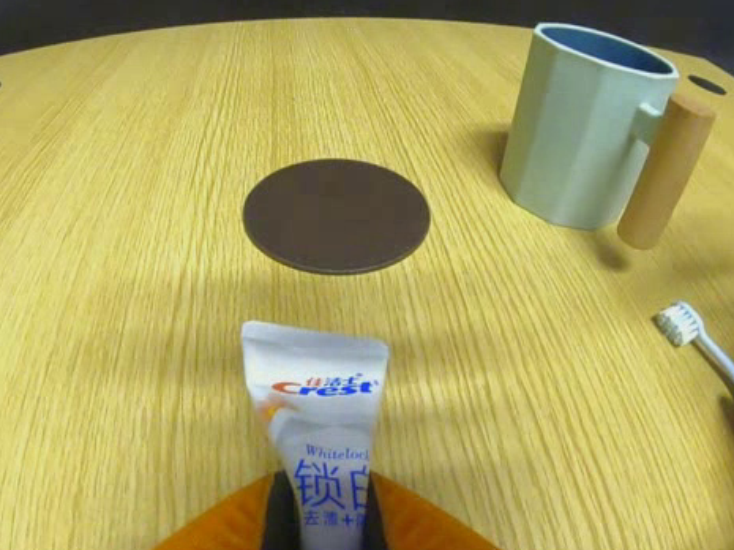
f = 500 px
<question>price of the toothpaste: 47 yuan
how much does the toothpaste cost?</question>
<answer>the toothpaste costs 47 yuan.</answer>
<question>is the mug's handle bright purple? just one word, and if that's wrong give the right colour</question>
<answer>brown</answer>
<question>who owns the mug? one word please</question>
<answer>unknown</answer>
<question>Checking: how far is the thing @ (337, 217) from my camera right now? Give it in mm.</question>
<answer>232 mm.</answer>
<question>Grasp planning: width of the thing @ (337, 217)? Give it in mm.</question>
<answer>88 mm.</answer>
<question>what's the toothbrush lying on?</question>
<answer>the toothbrush is lying on the wooden table.</answer>
